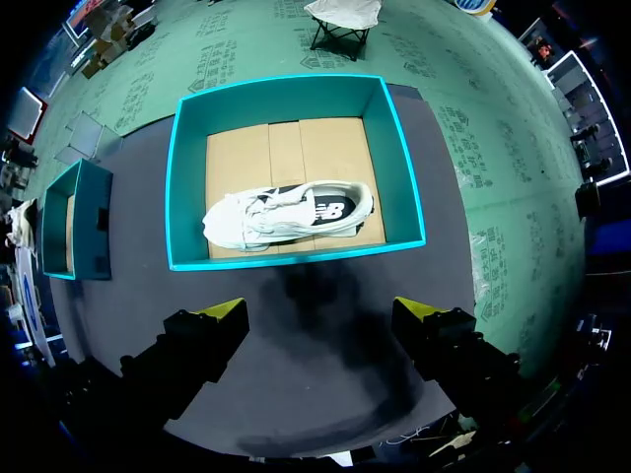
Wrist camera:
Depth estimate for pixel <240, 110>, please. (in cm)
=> 34.2 cm
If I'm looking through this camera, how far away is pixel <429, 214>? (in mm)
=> 425 mm
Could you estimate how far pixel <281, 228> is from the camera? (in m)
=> 0.290 m
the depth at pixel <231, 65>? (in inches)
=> 50.6 in
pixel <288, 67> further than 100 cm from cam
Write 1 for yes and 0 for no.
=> 1
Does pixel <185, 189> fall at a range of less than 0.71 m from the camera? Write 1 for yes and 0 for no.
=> 1
